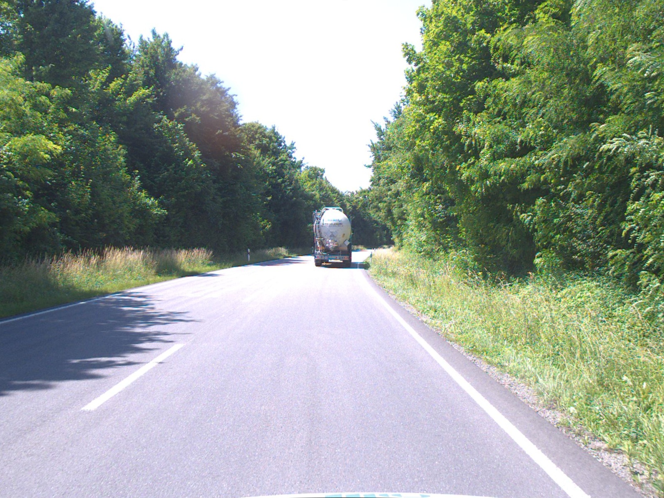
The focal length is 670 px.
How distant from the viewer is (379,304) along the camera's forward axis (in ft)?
57.7

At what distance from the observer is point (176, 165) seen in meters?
43.8

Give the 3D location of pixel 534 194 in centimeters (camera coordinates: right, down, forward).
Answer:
(578, -149, 1903)

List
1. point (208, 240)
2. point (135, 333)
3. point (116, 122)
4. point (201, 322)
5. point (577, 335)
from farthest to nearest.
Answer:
point (208, 240)
point (116, 122)
point (201, 322)
point (135, 333)
point (577, 335)

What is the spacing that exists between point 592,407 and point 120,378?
16.7 feet

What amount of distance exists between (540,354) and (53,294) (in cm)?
1349

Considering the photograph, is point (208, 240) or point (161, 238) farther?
point (208, 240)

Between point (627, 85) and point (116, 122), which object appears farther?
point (116, 122)

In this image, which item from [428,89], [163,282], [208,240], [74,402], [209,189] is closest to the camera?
[74,402]

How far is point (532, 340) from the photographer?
33.6 feet

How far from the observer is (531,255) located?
67.2 feet

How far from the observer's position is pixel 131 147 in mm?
47191

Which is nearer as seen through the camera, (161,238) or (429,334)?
(429,334)

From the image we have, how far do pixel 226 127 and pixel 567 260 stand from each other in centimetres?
4337

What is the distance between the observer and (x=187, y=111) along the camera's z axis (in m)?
48.4

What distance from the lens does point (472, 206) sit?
78.8 ft

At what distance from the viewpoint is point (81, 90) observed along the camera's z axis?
32576 mm

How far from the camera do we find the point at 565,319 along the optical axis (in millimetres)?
11858

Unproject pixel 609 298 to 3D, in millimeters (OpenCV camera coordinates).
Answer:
(5314, 908, 12764)

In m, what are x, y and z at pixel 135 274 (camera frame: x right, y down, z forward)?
(-7.71, 0.96, 26.35)

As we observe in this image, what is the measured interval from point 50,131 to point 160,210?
32.8 ft

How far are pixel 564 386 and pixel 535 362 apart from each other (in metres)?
1.58

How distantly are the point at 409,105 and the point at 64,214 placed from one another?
14.5 m
